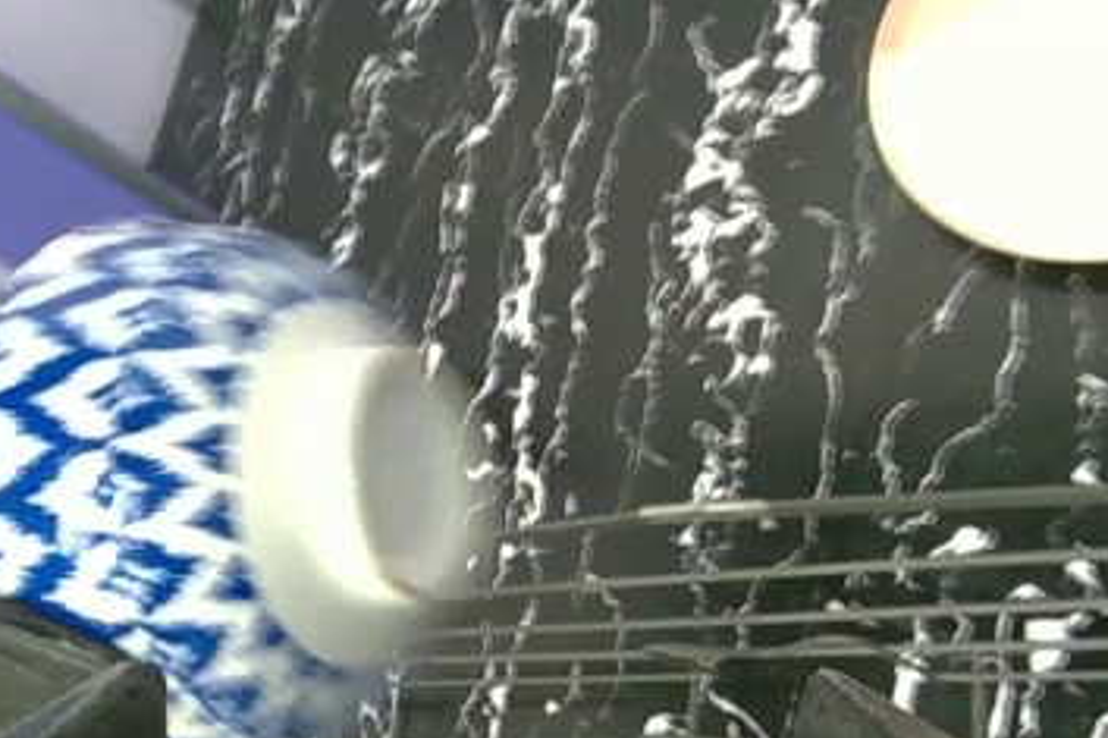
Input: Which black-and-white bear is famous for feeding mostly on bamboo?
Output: The giant panda feeds mostly on bamboo.
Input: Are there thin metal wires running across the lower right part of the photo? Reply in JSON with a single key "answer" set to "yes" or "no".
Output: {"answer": "yes"}
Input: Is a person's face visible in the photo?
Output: No, there isn't one.
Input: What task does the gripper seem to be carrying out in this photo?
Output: Handling dishes at a rack
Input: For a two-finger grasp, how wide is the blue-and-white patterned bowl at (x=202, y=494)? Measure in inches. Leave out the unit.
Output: 3.8
